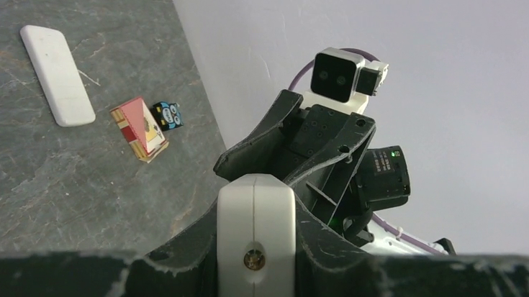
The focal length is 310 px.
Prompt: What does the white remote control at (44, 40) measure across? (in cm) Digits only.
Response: 5.3

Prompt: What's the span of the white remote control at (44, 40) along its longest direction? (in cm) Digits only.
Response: 13.4

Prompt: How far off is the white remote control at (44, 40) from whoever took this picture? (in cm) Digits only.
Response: 39.9

